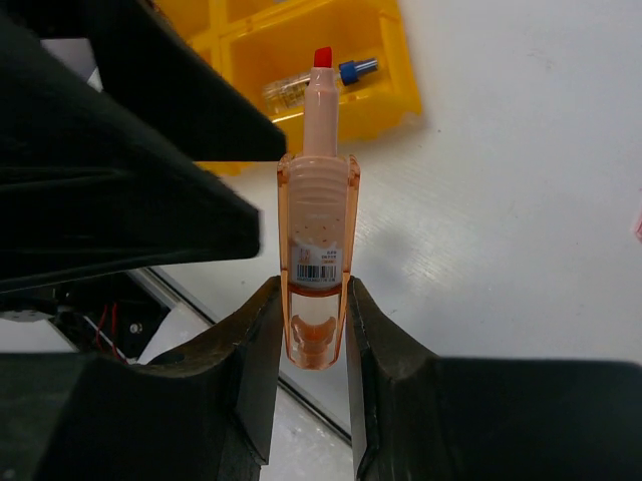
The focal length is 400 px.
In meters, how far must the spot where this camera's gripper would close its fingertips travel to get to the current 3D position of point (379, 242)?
0.23

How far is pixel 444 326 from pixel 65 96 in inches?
12.60

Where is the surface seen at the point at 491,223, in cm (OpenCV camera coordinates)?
(14.3, -1.2, 34.8)

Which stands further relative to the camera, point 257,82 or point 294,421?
point 257,82

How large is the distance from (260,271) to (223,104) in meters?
0.26

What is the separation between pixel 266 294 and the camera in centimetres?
12.3

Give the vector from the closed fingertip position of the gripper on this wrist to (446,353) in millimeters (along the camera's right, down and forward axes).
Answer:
(106, 80, 186)

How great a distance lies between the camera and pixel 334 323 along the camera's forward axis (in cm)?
14.1

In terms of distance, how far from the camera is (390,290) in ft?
1.19

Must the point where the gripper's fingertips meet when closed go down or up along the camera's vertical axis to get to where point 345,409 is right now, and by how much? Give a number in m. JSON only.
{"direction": "down", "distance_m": 0.134}

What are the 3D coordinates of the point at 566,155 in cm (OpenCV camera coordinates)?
(20.6, -7.2, 34.0)

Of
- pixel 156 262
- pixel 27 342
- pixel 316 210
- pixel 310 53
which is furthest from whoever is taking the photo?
pixel 27 342

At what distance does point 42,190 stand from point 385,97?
29.5 centimetres

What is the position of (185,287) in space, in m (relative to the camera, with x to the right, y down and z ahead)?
(-0.160, 0.055, 0.435)

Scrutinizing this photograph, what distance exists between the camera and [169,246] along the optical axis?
0.332 ft

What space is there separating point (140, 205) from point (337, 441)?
0.31 m

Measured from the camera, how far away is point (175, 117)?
16.4 cm

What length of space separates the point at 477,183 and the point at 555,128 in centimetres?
8.2

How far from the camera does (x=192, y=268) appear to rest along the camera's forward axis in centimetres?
43.7

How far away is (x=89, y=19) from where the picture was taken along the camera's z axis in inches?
5.72

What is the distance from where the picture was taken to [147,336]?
0.43 m

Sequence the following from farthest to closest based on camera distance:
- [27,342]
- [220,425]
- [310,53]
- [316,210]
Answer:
[27,342]
[310,53]
[316,210]
[220,425]

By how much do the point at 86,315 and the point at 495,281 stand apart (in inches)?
17.18

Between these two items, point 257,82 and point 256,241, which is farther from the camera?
point 257,82

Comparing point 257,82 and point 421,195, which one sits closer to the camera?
point 421,195

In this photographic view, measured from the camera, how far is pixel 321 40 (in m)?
0.40

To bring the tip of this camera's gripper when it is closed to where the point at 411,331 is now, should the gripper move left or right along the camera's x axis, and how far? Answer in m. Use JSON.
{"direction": "right", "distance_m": 0.078}
